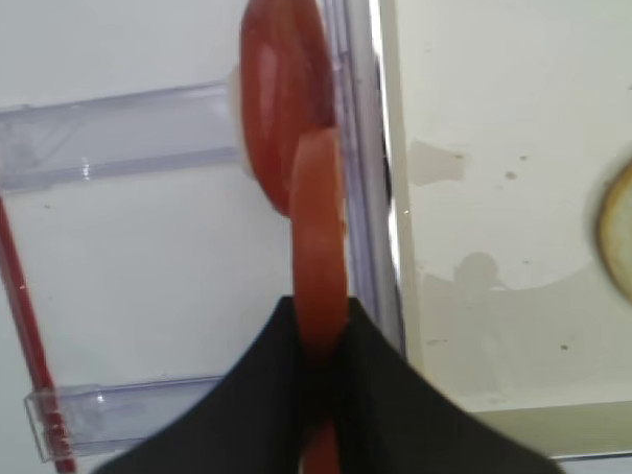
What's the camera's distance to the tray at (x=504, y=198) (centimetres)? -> Approx. 22.0cm.
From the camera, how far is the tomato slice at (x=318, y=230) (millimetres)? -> Approx. 100mm.
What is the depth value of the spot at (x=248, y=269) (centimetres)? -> Approx. 24.2cm.
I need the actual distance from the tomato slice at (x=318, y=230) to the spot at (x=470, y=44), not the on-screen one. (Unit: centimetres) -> Approx. 14.1cm.
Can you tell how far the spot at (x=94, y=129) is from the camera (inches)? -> Approx. 8.9in.
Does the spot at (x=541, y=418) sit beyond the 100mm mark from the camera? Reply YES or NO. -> YES.
